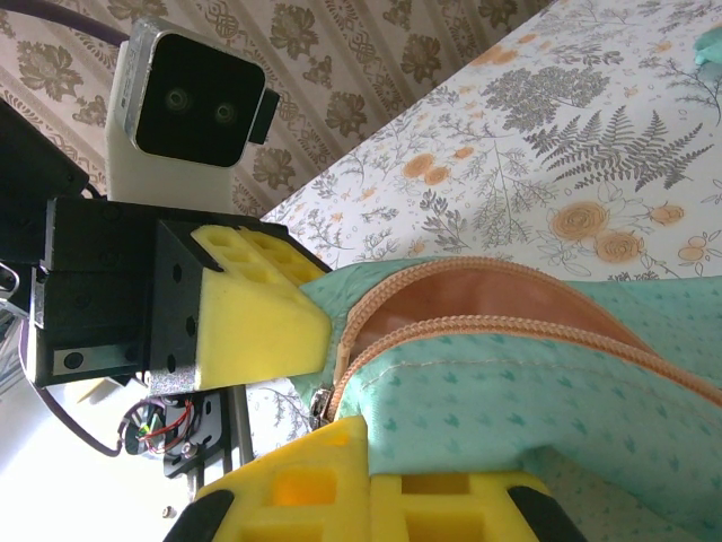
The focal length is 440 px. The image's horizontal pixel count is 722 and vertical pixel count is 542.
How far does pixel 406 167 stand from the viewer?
519 mm

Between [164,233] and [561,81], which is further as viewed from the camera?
[561,81]

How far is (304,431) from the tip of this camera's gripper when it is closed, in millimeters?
274

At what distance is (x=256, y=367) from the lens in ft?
0.393

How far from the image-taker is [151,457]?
1.391 ft

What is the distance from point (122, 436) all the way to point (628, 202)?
0.515 m

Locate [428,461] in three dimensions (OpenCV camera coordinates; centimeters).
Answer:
(1.0, 3.1, 7.0)

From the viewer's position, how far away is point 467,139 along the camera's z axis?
1.606ft

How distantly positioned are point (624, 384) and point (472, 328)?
0.029m

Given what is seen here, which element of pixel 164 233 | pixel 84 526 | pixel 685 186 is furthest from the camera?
pixel 84 526

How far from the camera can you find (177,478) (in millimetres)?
386

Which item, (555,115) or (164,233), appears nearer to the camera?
(164,233)

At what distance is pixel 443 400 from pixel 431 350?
0.011 metres

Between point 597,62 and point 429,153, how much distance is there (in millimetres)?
194

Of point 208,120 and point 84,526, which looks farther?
point 84,526

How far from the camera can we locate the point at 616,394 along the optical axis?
0.079 metres

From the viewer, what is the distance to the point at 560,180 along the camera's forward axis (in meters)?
0.376

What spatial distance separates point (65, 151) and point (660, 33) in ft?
2.357

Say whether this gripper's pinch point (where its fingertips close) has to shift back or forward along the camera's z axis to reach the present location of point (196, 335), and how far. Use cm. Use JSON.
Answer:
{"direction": "forward", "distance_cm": 2.8}

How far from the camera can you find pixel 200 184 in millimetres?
169

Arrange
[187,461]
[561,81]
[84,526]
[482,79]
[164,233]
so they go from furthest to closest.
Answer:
[482,79] → [561,81] → [84,526] → [187,461] → [164,233]

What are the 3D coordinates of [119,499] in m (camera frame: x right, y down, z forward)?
(-0.231, 0.215, 0.410)

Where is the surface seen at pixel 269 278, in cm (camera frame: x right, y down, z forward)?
(-2.9, 0.2, 13.3)

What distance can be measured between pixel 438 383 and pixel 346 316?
0.127 feet

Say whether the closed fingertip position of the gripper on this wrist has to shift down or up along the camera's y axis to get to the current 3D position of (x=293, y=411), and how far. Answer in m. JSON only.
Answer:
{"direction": "down", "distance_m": 0.082}

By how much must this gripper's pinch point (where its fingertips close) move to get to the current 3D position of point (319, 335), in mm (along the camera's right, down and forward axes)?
(-13, -18, 26)

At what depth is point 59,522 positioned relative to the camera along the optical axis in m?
0.436
